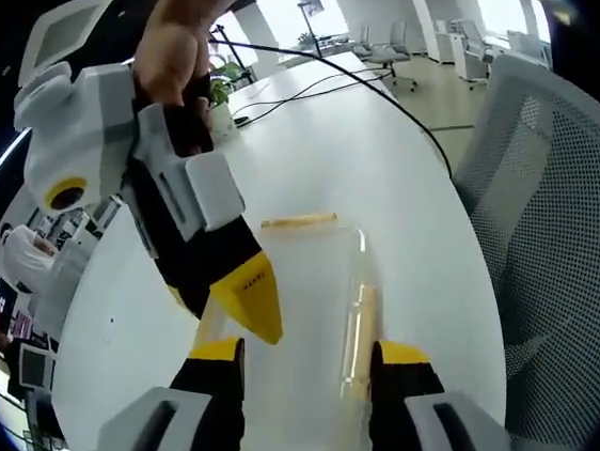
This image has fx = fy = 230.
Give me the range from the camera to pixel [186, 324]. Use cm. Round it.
It's roughly 24 cm from the lens.

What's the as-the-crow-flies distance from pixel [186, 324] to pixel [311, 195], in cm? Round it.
Roughly 24 cm in a straight line.

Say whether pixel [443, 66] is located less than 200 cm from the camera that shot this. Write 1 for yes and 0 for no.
0

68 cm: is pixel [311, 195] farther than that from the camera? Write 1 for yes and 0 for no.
0

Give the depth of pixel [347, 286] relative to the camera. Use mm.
That's 201 mm.

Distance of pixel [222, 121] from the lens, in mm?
Around 602 mm.

